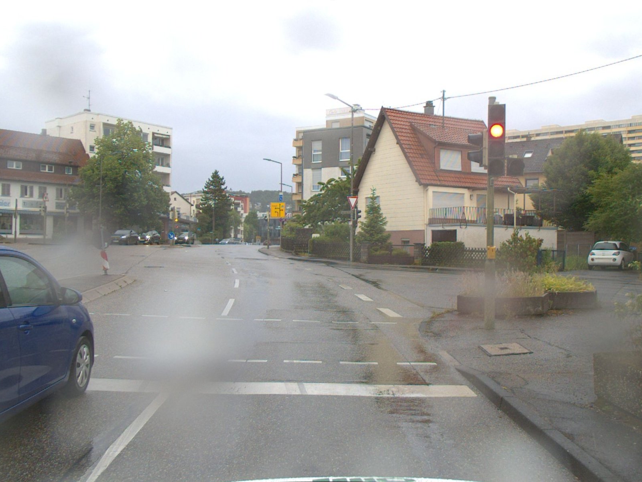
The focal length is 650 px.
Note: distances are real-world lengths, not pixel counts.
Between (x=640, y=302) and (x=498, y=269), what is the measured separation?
691 centimetres

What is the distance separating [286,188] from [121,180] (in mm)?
20456

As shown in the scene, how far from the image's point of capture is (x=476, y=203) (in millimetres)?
39167

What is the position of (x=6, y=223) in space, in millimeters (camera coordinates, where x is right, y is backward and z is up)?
(-37004, -76819, 1932)

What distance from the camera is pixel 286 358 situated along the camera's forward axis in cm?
823

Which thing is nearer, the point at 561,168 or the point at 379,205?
the point at 379,205

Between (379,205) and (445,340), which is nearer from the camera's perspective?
(445,340)

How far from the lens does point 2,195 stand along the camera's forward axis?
75571 mm

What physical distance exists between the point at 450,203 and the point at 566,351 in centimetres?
3073

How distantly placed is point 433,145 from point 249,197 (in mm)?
31405

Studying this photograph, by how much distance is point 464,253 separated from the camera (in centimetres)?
3444

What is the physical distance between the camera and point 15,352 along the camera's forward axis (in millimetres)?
4681

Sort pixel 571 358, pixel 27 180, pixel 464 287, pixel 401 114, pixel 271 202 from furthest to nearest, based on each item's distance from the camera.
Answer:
pixel 27 180
pixel 271 202
pixel 401 114
pixel 464 287
pixel 571 358

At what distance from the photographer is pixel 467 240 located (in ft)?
114

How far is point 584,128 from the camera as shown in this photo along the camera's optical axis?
4566 cm

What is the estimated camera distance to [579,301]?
477 inches

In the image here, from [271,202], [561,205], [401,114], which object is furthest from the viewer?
[271,202]

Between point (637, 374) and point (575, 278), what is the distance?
318 inches

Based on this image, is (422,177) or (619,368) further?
(422,177)

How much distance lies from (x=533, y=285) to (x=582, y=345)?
3.48 meters

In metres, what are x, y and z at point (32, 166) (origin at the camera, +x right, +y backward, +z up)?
(-34.88, -78.73, 8.58)

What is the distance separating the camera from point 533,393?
5.85 meters

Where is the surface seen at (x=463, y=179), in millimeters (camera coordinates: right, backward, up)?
(8591, -38964, 3512)
